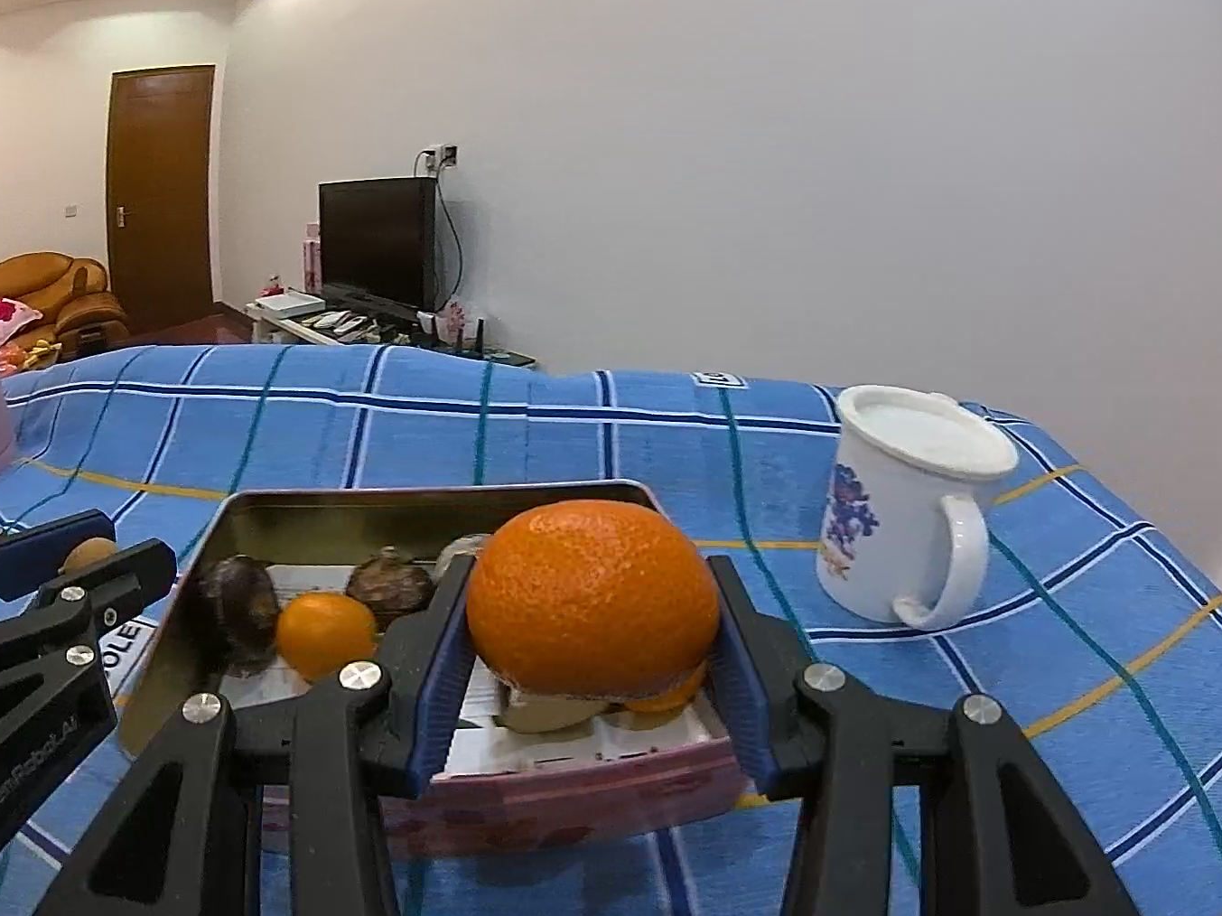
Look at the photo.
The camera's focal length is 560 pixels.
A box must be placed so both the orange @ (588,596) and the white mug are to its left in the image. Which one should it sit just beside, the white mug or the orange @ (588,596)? the white mug
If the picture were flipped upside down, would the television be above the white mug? no
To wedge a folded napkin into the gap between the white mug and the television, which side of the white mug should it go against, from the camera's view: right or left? left
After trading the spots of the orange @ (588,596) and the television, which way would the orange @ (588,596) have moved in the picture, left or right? left
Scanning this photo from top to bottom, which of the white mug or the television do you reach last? the white mug
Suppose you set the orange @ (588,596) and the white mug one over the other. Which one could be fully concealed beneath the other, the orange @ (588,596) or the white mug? the orange
